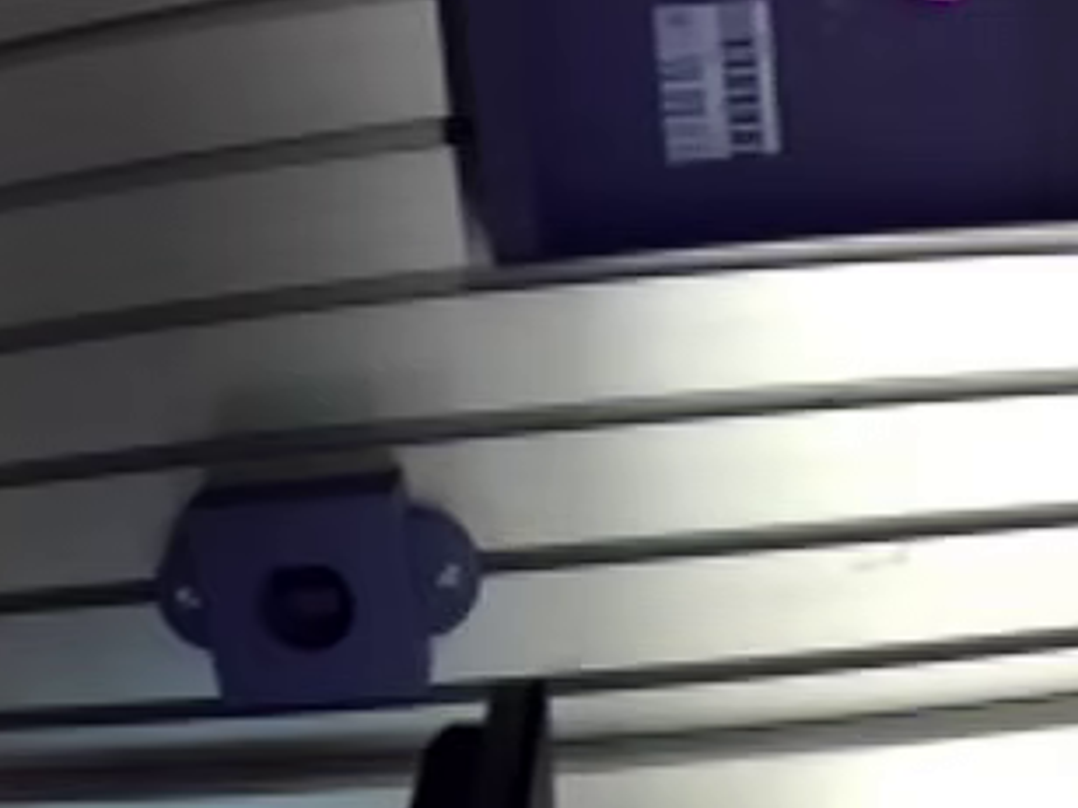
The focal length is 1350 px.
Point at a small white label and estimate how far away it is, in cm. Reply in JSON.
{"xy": [712, 40], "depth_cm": 40.1}
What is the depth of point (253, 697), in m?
0.463
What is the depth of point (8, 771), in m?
0.499
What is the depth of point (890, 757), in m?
0.493
